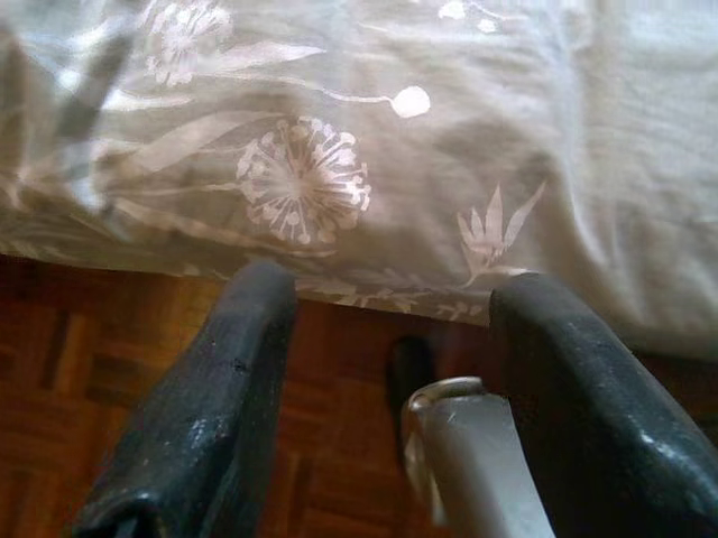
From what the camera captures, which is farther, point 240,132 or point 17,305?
point 17,305

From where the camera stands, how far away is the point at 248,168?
0.955 ft

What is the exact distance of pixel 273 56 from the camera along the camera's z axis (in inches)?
11.27

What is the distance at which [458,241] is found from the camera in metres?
0.287

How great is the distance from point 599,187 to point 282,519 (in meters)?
0.690

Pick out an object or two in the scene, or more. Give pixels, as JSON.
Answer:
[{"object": "wooden floor", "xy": [113, 359]}]

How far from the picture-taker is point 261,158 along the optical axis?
28.9 centimetres

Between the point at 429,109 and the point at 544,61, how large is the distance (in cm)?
7.9

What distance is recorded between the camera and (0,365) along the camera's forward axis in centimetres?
80.7

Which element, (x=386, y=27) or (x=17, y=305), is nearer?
(x=386, y=27)

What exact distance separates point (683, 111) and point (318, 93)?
8.91 inches

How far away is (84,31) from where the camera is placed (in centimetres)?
29.2

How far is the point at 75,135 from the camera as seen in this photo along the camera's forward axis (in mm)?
295

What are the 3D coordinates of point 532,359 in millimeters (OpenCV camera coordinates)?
(32, 16, 82)

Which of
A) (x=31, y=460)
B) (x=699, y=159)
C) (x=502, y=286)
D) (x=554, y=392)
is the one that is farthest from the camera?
(x=31, y=460)

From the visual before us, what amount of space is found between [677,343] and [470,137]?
19.4 cm

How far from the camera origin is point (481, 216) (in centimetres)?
28.1

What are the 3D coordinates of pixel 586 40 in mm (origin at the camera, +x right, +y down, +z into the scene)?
(143, -145, 279)
